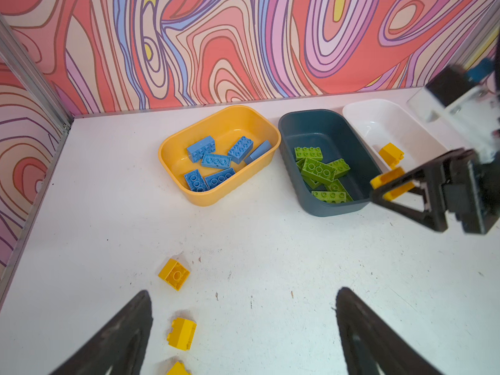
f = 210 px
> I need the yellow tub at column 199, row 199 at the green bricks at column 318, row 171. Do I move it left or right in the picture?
Right.
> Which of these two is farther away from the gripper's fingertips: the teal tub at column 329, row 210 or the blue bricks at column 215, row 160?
The blue bricks.
